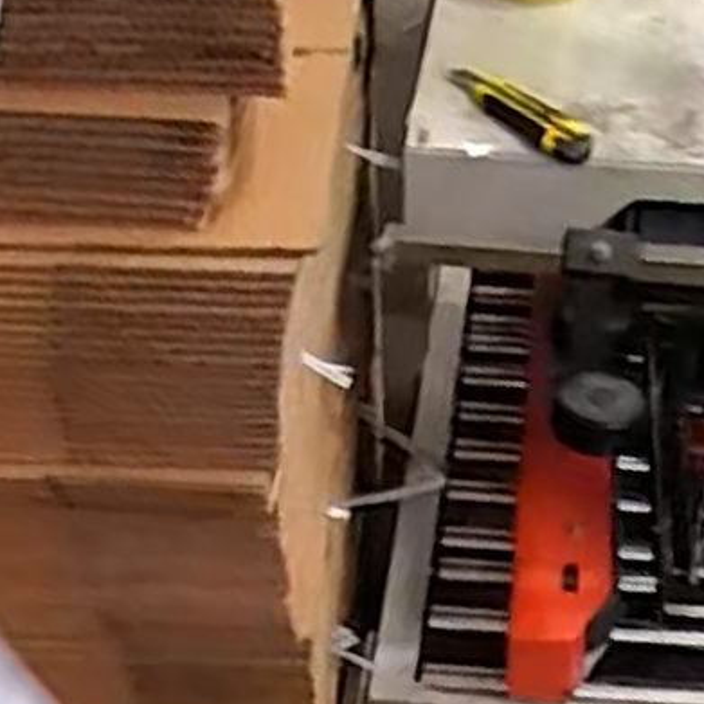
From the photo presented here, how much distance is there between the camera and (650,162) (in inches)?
43.34

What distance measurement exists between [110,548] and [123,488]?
1.98 inches

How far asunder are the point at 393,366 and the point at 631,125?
62.5 cm

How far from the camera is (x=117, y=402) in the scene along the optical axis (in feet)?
2.721

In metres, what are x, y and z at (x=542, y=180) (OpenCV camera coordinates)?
(0.166, -0.147, 1.124)

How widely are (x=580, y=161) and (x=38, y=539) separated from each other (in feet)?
1.734

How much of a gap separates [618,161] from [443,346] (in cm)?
83.4

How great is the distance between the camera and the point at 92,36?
2.568ft

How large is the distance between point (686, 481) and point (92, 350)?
94.7 centimetres

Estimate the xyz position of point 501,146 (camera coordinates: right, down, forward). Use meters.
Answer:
(0.129, -0.174, 1.115)

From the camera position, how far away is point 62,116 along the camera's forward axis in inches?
30.86

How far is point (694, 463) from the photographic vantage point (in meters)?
1.558

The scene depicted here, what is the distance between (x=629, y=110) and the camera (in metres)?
1.179

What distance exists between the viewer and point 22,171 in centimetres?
78.9

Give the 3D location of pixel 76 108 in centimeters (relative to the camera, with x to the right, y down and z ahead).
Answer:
(-15.5, -13.7, 78.3)

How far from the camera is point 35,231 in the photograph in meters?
0.793

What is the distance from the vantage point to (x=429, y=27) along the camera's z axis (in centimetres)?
147.5
